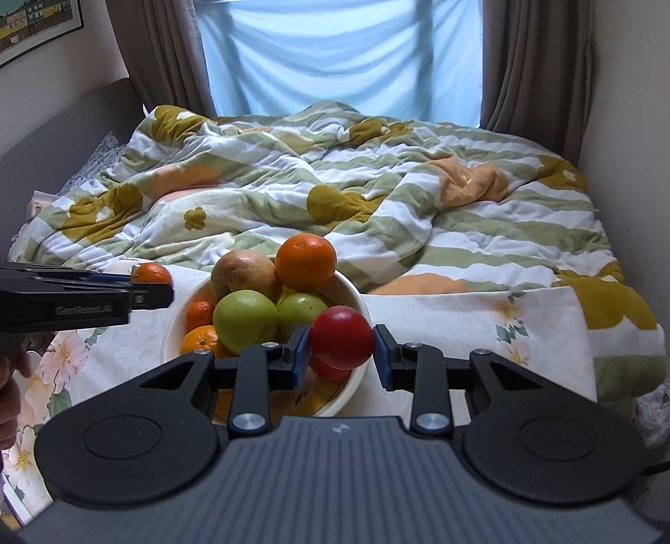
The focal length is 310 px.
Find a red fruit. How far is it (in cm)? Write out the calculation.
Pixel: (341, 337)
Edges: (315, 319), (369, 356)
Size in the image = √((369 - 315)² + (356 - 319)²) = 65 px
Real size ≈ 2.8 cm
Distance from the camera = focal length · real size / size in the image = 310 · 2.8 / 65 = 13.4 cm
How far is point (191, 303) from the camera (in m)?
0.293
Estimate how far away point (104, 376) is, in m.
0.262
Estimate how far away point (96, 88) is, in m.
1.016
